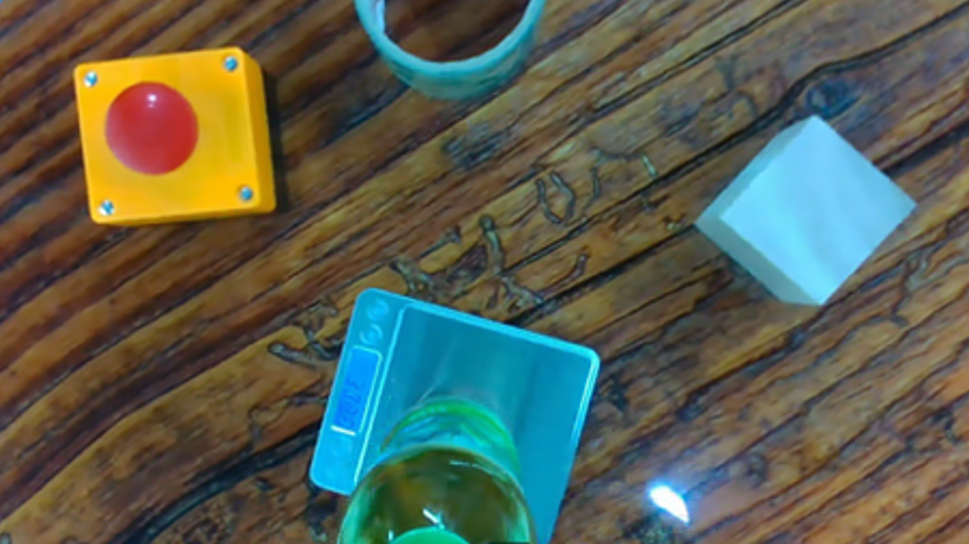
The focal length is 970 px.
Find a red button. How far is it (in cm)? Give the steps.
Location: (153, 125)
Edges: (151, 82), (151, 173)
Size in the image = 173 - 82 = 91 px
Physical size: about 3.8 cm
Distance from the camera = focal length * physical size / size in the image = 970 * 3.8 / 91 = 40.5 cm
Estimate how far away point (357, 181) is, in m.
0.493
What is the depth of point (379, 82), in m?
0.490
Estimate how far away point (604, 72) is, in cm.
48.2
